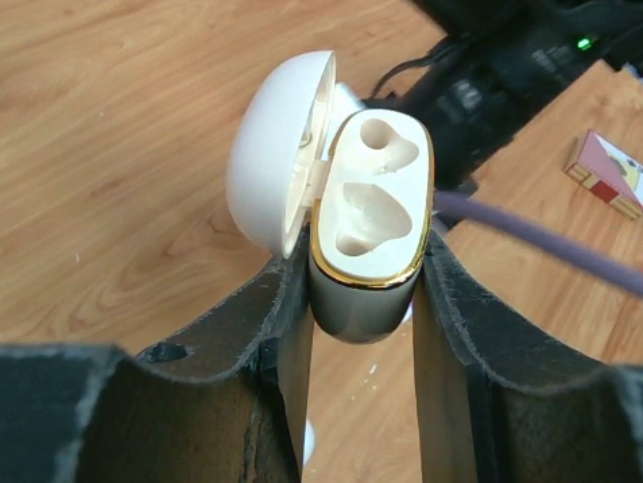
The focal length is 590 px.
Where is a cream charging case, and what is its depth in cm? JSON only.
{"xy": [326, 167], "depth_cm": 12.3}
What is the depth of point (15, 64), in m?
0.458
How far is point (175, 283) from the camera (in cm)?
40.7
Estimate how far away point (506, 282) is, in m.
0.514
